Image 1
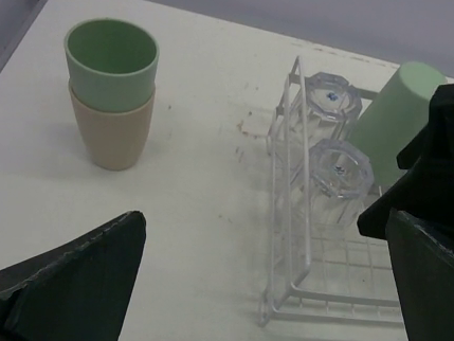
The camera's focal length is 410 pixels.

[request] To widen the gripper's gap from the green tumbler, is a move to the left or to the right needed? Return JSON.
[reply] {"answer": "left"}
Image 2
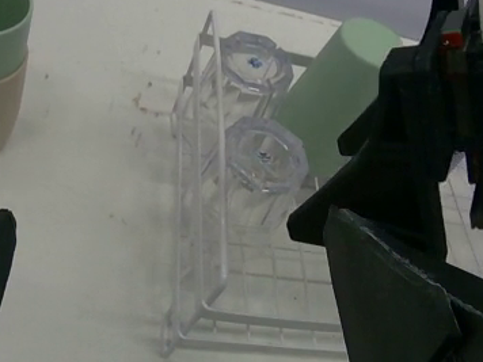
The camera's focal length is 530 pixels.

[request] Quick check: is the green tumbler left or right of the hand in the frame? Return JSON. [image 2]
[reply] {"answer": "right"}
